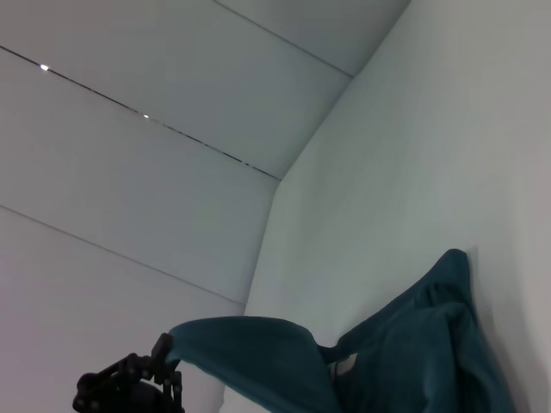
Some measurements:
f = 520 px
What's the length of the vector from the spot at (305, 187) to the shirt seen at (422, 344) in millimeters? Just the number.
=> 759
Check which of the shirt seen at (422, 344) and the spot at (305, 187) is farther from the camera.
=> spot at (305, 187)
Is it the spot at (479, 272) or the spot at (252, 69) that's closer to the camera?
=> spot at (479, 272)
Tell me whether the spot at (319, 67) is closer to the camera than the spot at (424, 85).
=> no
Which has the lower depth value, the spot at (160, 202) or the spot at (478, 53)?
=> spot at (478, 53)
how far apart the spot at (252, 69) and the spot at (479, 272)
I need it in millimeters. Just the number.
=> 833
